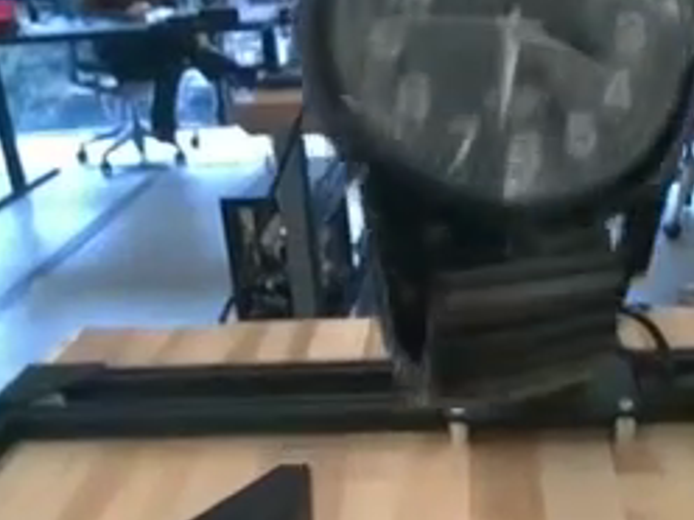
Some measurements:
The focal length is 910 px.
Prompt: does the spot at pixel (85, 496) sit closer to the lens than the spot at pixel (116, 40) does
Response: Yes.

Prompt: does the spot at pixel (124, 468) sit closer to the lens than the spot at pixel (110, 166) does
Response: Yes.

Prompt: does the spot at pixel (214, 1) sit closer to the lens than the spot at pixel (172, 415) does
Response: No.

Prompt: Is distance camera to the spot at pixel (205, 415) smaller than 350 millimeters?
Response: No.

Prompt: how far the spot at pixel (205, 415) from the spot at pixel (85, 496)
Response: About 94 millimeters.

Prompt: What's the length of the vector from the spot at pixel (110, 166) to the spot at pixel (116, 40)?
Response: About 847 millimeters.

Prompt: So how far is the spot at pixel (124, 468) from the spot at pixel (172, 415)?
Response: About 50 millimeters.

